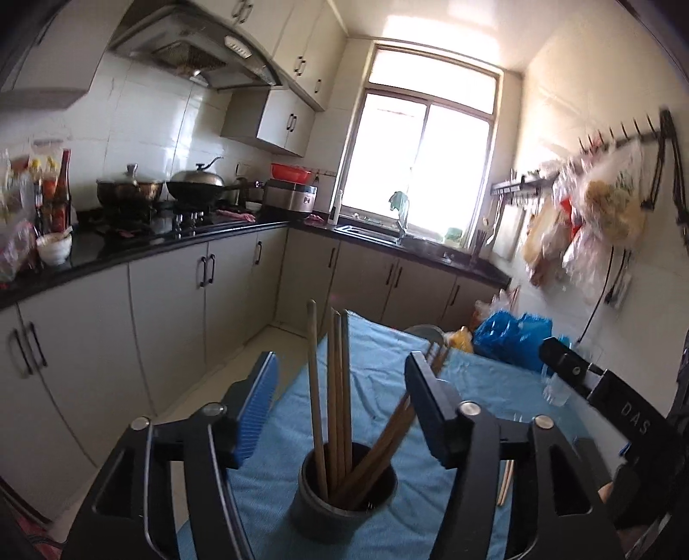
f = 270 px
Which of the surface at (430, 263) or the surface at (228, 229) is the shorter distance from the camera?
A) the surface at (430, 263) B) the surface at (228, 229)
B)
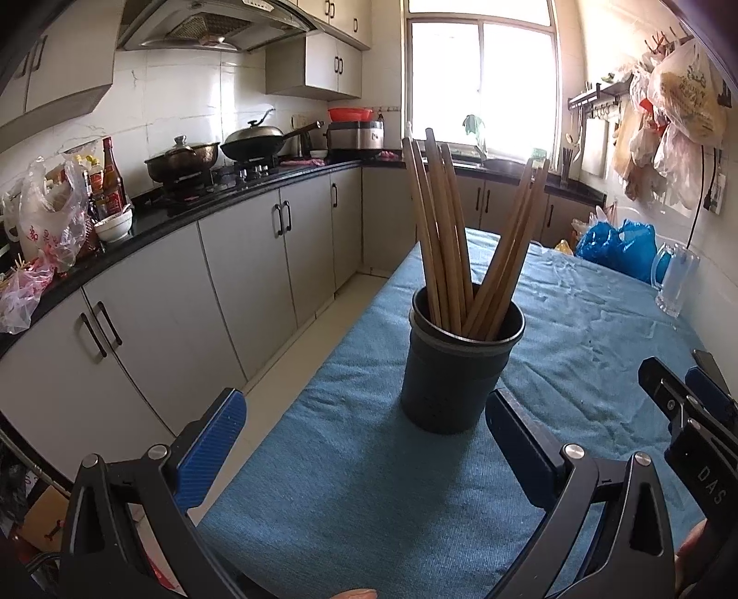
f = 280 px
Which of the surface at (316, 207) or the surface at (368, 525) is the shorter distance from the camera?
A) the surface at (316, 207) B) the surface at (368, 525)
B)
